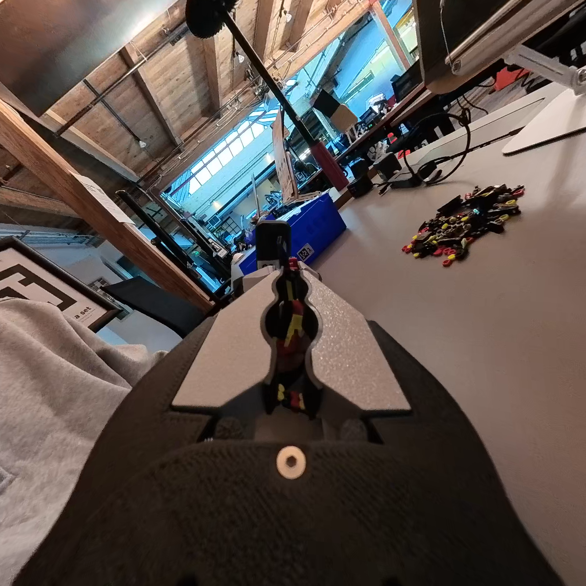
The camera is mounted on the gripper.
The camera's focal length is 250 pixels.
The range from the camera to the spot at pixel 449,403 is 2.6in.
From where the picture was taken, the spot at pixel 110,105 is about 139.6in away.
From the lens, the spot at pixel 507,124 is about 17.4in away.
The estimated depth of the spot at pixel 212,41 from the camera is 144.3in.
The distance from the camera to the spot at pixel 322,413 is 3.0in.
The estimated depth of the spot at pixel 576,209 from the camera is 8.1in.
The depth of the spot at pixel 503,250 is 8.9in.
